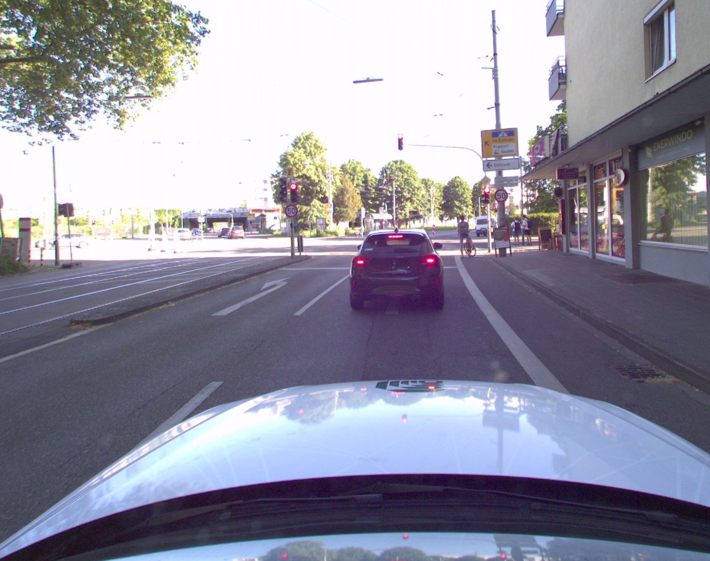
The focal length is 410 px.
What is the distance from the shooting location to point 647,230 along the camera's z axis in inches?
378

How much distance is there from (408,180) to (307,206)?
21439mm

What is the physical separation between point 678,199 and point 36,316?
43.8ft

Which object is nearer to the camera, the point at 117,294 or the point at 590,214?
the point at 117,294

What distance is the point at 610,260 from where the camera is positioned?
37.9 feet

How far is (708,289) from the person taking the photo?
669cm

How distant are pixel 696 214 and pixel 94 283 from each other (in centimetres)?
1564

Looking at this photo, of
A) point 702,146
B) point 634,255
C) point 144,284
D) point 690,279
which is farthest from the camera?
point 144,284

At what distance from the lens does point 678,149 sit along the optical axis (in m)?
7.49

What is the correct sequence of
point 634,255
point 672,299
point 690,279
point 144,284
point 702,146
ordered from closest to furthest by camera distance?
point 672,299
point 702,146
point 690,279
point 634,255
point 144,284

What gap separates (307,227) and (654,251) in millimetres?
54956

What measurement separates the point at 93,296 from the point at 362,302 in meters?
6.76

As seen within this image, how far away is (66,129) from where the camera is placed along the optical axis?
903 inches

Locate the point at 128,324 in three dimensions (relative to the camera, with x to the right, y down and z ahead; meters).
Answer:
(-3.53, 0.62, 7.18)

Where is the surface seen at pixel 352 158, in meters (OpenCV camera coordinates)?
(-0.06, -22.88, 75.90)

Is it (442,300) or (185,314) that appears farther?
(185,314)

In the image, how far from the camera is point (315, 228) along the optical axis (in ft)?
207

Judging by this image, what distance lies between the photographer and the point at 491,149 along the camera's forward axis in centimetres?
1634

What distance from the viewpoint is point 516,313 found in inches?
263

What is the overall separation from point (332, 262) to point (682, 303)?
491 inches

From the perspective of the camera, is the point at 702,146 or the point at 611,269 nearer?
the point at 702,146

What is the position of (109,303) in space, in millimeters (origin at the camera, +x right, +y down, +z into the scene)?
(-4829, 389, 9053)

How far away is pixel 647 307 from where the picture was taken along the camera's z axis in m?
5.95
